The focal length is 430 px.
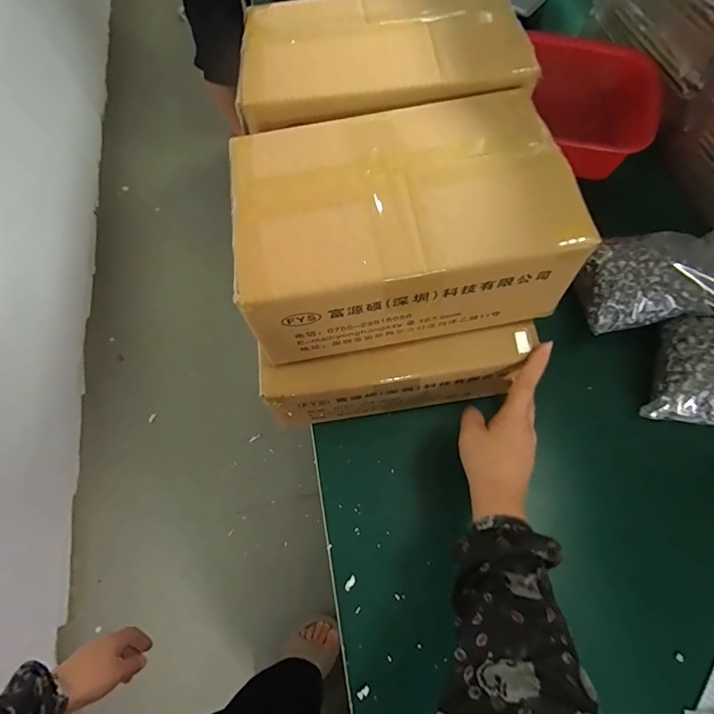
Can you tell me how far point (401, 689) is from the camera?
38.3 centimetres

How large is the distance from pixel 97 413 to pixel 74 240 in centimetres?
65.4

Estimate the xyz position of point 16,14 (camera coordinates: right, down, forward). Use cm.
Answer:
(-81.9, -82.4, 103.8)

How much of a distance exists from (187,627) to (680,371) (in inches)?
45.42

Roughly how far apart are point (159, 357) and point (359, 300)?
3.933 feet

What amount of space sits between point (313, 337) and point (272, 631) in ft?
3.095

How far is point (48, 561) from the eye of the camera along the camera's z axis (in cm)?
102.7

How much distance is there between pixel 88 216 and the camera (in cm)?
157.2

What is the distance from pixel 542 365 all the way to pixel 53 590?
3.997 ft

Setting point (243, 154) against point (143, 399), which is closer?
point (243, 154)

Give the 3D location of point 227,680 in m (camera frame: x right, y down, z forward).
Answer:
(-0.288, 0.722, 0.962)

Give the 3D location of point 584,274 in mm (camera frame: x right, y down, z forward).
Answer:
(268, -97, 507)

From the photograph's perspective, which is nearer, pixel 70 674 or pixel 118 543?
pixel 70 674

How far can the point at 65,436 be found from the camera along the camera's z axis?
110.7 cm

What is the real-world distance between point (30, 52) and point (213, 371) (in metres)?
0.968

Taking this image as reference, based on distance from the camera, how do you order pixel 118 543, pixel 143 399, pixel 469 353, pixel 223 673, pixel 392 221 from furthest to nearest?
pixel 143 399 → pixel 118 543 → pixel 223 673 → pixel 469 353 → pixel 392 221

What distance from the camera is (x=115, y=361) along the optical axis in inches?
55.64

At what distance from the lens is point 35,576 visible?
1.008 m

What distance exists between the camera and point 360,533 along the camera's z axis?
440 millimetres

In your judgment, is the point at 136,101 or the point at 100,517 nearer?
the point at 100,517

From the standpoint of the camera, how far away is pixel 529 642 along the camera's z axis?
26.3 centimetres

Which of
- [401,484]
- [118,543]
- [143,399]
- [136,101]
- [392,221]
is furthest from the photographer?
[136,101]

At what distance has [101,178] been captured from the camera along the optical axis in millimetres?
1665
